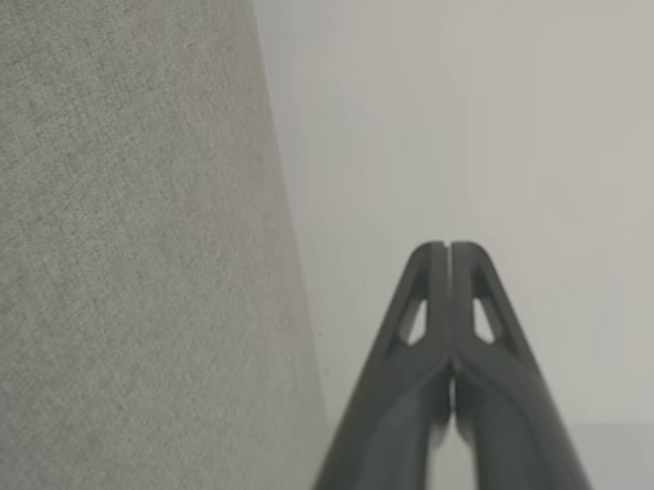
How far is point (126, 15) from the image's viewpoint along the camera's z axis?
0.239 meters

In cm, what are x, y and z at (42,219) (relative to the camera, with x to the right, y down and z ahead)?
(-8.3, -0.9, 20.5)

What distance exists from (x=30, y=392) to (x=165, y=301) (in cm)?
7.6

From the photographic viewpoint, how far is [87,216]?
0.224 meters

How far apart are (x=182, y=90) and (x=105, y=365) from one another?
4.62 inches

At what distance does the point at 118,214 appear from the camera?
24.0cm

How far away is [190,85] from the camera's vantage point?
288 millimetres

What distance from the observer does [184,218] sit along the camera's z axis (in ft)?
0.942

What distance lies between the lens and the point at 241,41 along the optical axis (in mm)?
358

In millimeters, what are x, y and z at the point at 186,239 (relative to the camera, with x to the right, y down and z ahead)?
(-60, -3, 291)

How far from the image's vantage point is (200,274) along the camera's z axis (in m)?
0.305

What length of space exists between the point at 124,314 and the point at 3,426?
0.058 meters

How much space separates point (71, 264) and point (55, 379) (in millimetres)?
35

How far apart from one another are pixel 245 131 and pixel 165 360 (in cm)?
14.2

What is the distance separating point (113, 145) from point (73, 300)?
55 millimetres

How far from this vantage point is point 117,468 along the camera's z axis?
250mm

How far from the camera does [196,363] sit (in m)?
0.305

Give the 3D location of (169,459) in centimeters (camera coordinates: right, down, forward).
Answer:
(-6.2, 8.8, 28.7)
